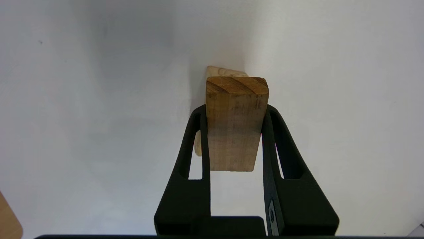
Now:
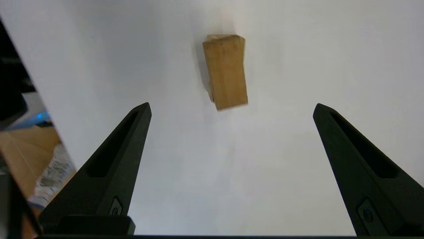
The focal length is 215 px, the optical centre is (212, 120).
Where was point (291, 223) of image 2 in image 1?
out of view
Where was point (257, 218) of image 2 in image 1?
out of view
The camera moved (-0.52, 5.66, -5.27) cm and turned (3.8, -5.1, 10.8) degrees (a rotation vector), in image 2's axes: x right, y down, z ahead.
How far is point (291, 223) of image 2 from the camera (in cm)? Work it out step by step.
Match in image 1: out of view, so can't triangulate
Estimated depth ≈ 49.5 cm
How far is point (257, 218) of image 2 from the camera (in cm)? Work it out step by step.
Match in image 1: out of view, so can't triangulate
Estimated depth ≈ 46.4 cm
